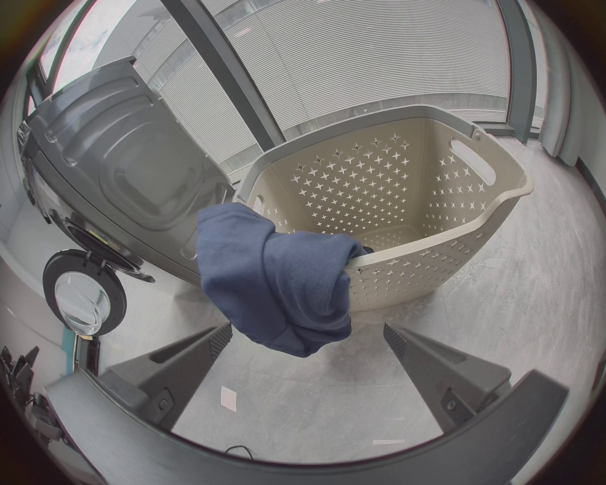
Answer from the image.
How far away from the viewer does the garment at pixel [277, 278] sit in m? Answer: 0.122 m
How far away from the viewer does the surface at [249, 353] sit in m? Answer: 0.444 m
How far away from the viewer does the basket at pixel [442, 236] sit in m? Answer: 0.124 m
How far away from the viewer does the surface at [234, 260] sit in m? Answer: 0.133 m
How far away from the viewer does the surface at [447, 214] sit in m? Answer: 0.271 m
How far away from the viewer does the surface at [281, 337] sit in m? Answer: 0.167 m
